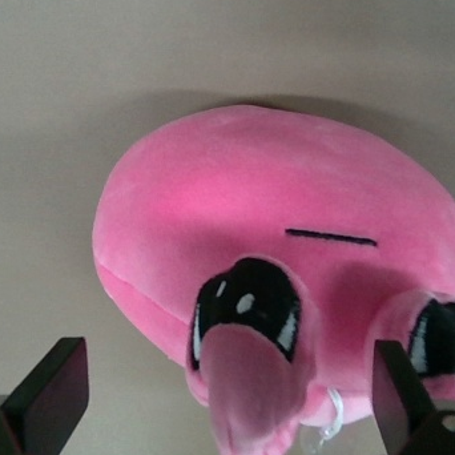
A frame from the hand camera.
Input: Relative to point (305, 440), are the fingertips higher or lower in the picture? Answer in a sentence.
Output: In the picture, the fingertips appear higher than point (305, 440).
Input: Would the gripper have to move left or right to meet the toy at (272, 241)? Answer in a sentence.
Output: In this image, the toy sits on the gripper's right.
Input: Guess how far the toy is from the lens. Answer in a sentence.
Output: The toy is at a depth of 192mm.
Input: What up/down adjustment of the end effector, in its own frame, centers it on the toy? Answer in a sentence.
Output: In the end effector's frame, the toy's up/down displacement from the approach line is 36mm up.
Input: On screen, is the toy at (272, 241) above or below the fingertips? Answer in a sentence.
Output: The toy at (272, 241) appears above the fingertips in the image.
